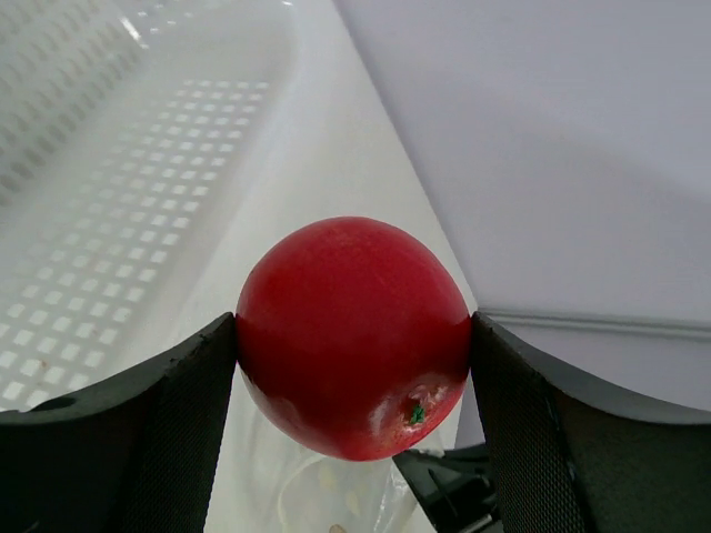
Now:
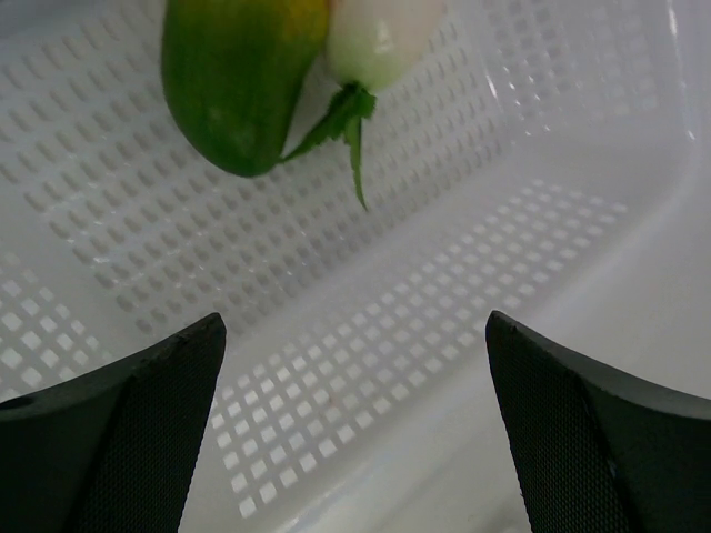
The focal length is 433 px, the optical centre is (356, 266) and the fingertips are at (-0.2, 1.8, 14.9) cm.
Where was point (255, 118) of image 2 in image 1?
out of view
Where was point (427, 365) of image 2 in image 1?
[141, 279]
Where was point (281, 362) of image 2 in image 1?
out of view
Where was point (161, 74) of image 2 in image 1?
out of view
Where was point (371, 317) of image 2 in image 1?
[59, 264]
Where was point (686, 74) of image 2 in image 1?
out of view
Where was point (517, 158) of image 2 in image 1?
[158, 63]
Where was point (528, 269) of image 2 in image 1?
[205, 159]
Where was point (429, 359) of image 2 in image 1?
[140, 272]
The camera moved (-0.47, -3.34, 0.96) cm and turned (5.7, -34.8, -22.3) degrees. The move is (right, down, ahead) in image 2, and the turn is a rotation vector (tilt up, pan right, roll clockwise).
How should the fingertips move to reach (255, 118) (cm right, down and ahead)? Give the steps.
In image 1: out of view, so can't triangulate
Estimated depth ≈ 18.3 cm
Right of the camera = (x - centre x) × depth / focal length = (255 - 356) × 18.3 / 433 = -4.3 cm
Down from the camera = (y - centre y) × depth / focal length = (118 - 266) × 18.3 / 433 = -6.3 cm
Offset = (right, down, depth) - fingertips = (-4.3, -6.3, 18.3) - (-0.2, 1.8, 14.9) = (-4.1, -8.1, 3.4) cm
If I closed now, would that point be between the fingertips? no
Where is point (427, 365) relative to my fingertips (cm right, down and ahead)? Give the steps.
In image 1: (141, 279)
Lens distortion: small
Without the rotation = (141, 279) rotated by (-5.7, 34.8, 22.3) degrees = (416, 293)
Shift in y = 293 - 365 = -72 px
Pixels from centre = 293 - 266 = 27 px
Depth = (focal length × move down - pixels from centre × move ahead) / shift = (433 × (-3.34) - 27 × 0.96) / (-72) = (-1446.22 - 25.92) / (-72) = -1472.14 / (-72) = 20.4 cm
Right of the camera = (x - centre x) × depth / focal length = (427 - 356) × 20.4 / 433 = 3.3 cm
Down from the camera = (y - centre y) × depth / focal length = (365 - 266) × 20.4 / 433 = 4.7 cm
Offset = (right, down, depth) - fingertips = (3.3, 4.7, 20.4) - (-0.2, 1.8, 14.9) = (3.5, 2.9, 5.5) cm
If I closed now, would that point be between the fingertips? no
